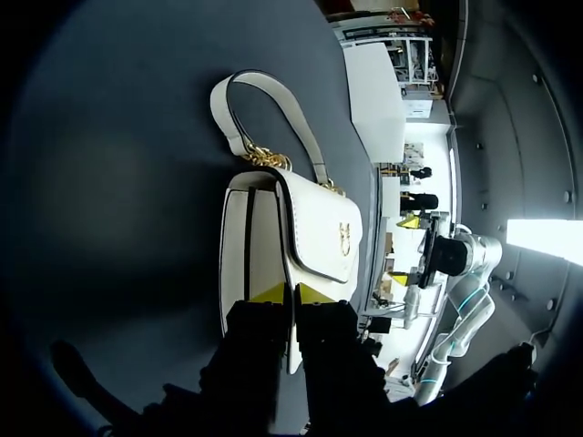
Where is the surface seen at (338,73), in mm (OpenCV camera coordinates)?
(122, -373, 387)

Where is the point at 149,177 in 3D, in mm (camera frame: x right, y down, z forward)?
(-77, -22, 83)

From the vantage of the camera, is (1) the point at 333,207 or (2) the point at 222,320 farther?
(1) the point at 333,207

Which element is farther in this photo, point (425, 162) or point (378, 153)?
point (425, 162)

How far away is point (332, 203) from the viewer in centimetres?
15.7

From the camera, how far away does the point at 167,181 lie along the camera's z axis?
0.09 metres

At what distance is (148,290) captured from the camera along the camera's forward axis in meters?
0.08

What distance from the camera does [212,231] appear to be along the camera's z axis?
0.12m

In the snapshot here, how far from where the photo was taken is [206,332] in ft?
0.38

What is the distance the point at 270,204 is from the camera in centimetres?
12.0

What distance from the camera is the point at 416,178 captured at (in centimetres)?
425.6

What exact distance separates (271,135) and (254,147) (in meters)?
0.05

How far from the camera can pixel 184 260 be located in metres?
0.11

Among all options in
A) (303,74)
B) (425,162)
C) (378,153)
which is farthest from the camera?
(425,162)

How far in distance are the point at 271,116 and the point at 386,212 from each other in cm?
151.2

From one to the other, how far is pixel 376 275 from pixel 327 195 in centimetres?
156.2

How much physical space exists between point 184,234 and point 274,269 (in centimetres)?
6.0
